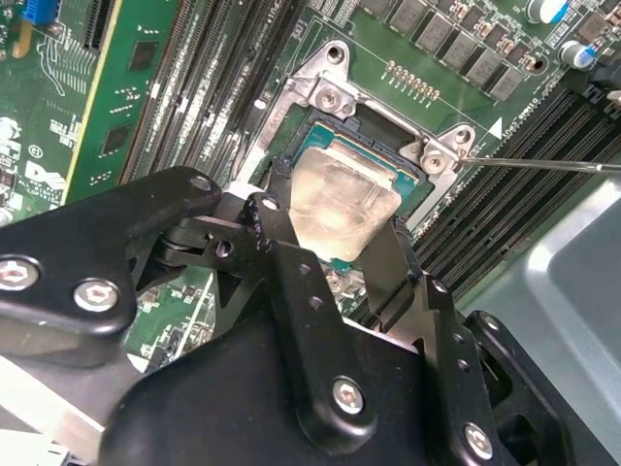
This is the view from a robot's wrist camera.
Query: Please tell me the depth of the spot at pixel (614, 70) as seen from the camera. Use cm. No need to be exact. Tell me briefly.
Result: The spot at pixel (614, 70) is at a depth of 12 centimetres.
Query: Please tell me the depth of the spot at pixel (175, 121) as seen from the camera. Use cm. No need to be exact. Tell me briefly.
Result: The spot at pixel (175, 121) is at a depth of 14 centimetres.
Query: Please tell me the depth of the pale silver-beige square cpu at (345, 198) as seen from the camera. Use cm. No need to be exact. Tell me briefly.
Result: The pale silver-beige square cpu at (345, 198) is at a depth of 14 centimetres.
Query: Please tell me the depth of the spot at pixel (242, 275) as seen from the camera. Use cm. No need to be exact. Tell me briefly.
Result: The spot at pixel (242, 275) is at a depth of 11 centimetres.
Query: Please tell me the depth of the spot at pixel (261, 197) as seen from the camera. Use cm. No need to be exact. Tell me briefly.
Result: The spot at pixel (261, 197) is at a depth of 11 centimetres.
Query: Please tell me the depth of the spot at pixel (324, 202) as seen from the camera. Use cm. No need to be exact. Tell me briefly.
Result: The spot at pixel (324, 202) is at a depth of 15 centimetres.
